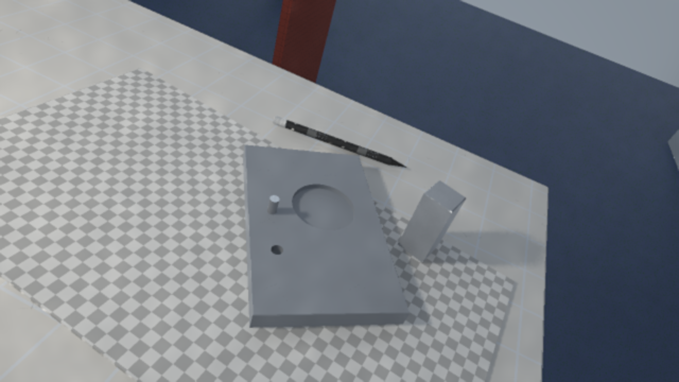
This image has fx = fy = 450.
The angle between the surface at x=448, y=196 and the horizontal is 0 degrees.
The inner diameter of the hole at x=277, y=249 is 0.9cm.
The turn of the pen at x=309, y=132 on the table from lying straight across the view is 14 degrees.
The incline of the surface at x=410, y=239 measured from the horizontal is 90 degrees.
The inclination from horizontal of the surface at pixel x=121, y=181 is 0 degrees.
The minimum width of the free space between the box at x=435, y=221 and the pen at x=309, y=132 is 8.9cm.
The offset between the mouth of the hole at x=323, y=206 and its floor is 0.5cm.
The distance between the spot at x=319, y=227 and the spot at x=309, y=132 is 13.8cm.
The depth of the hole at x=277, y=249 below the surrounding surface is 0.6cm.
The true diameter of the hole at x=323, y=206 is 5.3cm.
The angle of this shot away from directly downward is 50 degrees.
